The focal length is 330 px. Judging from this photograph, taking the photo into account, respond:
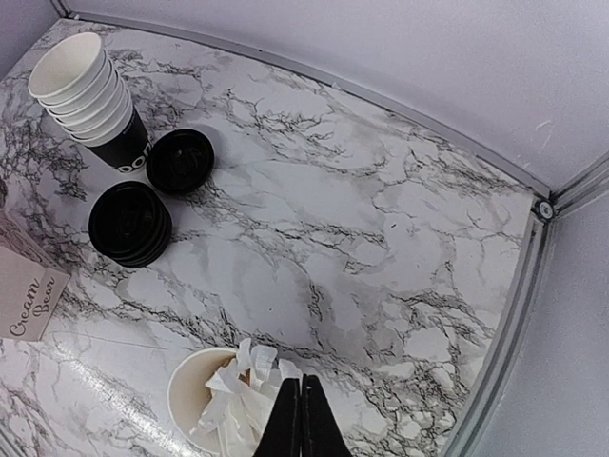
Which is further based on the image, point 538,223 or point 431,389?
point 538,223

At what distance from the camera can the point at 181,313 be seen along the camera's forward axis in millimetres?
347

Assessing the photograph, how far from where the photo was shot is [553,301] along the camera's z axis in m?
0.336

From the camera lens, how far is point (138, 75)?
47.5cm

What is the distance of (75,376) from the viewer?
0.320 meters

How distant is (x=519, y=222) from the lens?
0.371 meters

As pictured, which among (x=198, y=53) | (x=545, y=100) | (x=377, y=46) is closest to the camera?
(x=545, y=100)

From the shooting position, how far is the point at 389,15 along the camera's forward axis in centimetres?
32.3

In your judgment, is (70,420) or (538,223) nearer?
(70,420)

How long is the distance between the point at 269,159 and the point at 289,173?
33 millimetres

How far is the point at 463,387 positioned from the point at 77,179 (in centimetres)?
58.4

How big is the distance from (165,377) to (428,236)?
346 mm

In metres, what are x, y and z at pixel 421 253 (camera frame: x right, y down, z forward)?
(0.145, 0.032, 0.363)

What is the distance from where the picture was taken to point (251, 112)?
1.424 ft

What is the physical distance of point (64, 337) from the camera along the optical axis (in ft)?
1.104

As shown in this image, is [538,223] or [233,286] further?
[538,223]

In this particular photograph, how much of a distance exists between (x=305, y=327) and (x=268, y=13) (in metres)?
0.424

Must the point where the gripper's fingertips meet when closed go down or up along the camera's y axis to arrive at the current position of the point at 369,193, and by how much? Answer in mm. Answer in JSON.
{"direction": "up", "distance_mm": 91}

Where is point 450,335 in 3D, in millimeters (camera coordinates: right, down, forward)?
(174, 124, 330)

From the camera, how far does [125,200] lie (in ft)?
1.112

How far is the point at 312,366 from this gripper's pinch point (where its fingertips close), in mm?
251

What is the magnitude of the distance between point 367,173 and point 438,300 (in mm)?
175

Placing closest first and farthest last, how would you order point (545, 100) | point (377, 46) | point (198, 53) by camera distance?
point (545, 100), point (377, 46), point (198, 53)

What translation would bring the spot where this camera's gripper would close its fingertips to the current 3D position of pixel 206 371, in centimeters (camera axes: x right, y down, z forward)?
(-7.5, 6.8, 15.3)

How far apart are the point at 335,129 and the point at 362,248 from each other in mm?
165

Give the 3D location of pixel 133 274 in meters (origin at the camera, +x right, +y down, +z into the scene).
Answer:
(-0.198, 0.059, 0.363)

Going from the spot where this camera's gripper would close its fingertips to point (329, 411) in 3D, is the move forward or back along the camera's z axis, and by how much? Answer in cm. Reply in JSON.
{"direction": "back", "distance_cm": 2.1}
